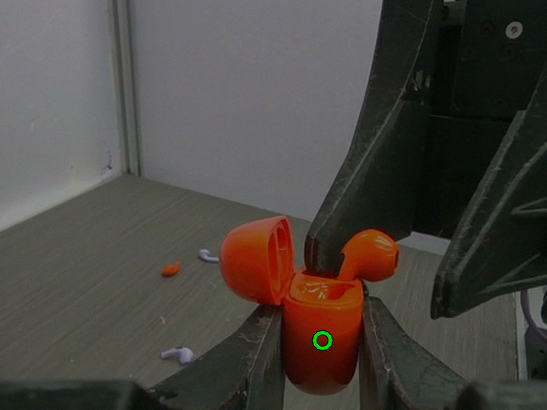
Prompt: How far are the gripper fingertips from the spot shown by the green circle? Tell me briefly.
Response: That's about 3.2 cm.

